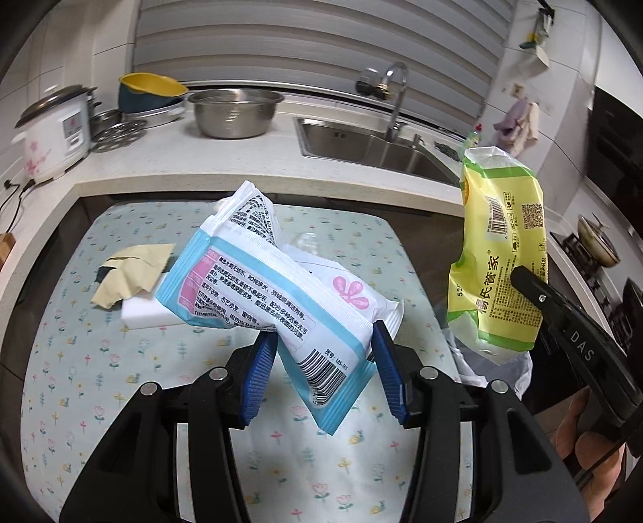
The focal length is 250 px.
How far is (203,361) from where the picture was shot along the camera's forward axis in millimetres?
254

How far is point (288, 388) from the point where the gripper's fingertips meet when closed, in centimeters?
17.2

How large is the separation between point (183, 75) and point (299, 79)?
18.86 inches

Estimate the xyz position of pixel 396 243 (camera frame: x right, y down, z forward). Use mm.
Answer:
(152, -37, 494)

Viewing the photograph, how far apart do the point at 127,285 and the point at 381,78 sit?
0.807 m

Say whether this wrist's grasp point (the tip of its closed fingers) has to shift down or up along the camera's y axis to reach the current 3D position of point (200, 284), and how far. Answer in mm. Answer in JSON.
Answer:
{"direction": "up", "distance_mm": 25}

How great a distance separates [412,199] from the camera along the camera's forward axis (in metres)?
0.549

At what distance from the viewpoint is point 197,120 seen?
52.0 centimetres

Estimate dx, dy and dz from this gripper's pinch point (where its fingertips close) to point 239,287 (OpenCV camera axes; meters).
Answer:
(-0.032, -0.024, -0.037)

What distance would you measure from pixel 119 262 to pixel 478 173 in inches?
16.53

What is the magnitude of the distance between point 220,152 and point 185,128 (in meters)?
0.263

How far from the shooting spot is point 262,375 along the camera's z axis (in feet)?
0.291

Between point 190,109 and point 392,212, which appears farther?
point 190,109

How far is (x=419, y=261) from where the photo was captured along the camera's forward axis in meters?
0.755

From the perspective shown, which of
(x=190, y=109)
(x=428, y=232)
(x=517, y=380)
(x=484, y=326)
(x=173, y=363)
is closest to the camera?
(x=484, y=326)

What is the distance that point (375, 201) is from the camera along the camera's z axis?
0.538 metres

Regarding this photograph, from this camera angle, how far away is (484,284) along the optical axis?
0.165 metres

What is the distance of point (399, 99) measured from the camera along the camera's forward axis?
0.755m

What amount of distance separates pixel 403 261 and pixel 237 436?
0.399m

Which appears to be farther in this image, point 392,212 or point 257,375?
point 392,212

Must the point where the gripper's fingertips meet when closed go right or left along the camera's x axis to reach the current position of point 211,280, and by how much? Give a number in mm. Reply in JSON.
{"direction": "left", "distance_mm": 44}

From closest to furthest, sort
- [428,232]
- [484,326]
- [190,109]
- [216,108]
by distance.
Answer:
[484,326] → [216,108] → [428,232] → [190,109]

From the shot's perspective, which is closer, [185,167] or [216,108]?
[185,167]

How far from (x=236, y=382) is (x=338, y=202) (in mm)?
492

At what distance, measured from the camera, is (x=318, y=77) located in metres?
0.795

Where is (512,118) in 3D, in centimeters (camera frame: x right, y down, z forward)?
(85.0, -63.7, 72.1)

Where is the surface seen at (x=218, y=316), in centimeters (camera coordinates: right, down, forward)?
(-4.4, 2.3, 9.7)
